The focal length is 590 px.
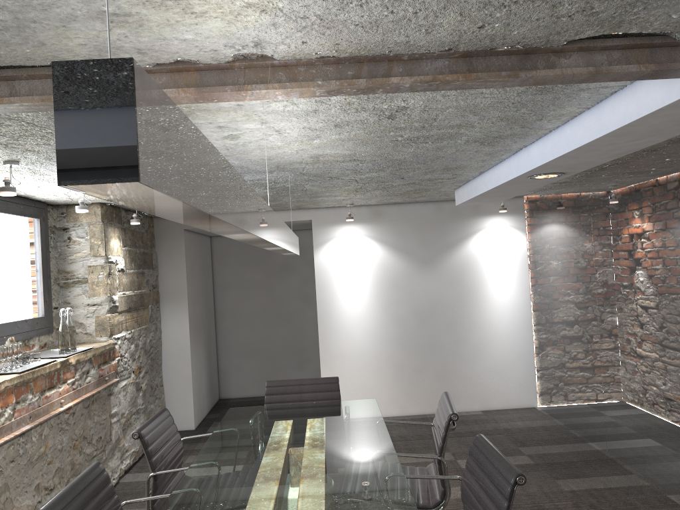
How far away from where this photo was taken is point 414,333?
19.6 feet

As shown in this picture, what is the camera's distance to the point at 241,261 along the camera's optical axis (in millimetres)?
7300

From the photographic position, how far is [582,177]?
15.2ft

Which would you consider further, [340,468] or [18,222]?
[18,222]

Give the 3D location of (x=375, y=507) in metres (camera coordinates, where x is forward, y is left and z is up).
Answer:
(2.02, -0.12, -0.87)

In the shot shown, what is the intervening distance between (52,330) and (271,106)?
3080 millimetres

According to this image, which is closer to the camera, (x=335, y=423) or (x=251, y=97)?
(x=251, y=97)

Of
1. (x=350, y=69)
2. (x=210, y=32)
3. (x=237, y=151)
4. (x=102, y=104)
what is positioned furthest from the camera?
(x=237, y=151)

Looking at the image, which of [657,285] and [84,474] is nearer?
[84,474]

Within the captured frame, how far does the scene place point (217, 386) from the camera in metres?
7.18

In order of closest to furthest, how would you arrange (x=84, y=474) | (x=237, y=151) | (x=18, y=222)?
(x=84, y=474) → (x=237, y=151) → (x=18, y=222)

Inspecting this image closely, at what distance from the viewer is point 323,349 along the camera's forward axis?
594 centimetres

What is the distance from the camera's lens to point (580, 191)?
4.70 meters

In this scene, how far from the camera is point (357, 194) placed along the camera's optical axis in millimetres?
5018

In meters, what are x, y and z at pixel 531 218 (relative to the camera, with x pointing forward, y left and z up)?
(5.83, -1.90, 0.37)

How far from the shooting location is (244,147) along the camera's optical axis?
2.88 meters

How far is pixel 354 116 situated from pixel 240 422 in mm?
1847

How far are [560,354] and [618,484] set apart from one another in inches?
61.7

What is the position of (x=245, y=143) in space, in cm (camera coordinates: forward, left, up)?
(279, 45, 53)

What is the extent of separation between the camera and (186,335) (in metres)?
5.91

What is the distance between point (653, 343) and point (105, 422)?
150 inches

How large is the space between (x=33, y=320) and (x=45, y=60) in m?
2.99

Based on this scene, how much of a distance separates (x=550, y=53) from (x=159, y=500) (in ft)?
8.24
